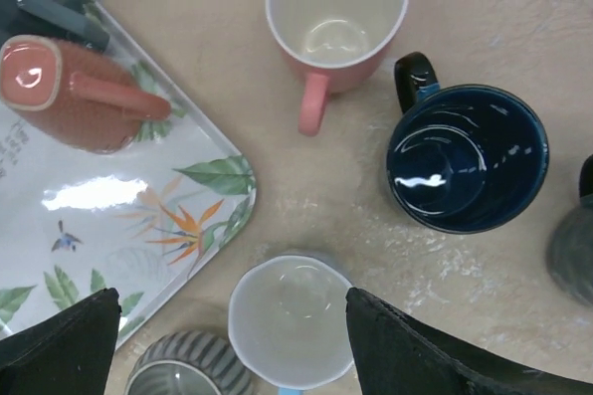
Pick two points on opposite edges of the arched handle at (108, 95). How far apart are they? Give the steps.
True size ≈ 7.6 cm
Opposite edges: (69, 82), (168, 115)
Size in the image = √((168 - 69)² + (115 - 82)²) = 104 px
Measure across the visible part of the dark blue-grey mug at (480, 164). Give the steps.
True size ≈ 8.9 cm
Opposite edges: (396, 127), (537, 190)
Size in the image = √((537 - 396)² + (190 - 127)²) = 154 px
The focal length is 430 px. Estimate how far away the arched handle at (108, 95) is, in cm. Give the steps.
Depth = focal length · true size / size in the image = 430 · 7.6 / 104 = 31.4 cm
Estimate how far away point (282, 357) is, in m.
0.272
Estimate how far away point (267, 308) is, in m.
0.281
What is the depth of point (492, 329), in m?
0.338
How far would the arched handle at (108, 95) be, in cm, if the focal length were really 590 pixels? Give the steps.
Depth = focal length · true size / size in the image = 590 · 7.6 / 104 = 43.1 cm
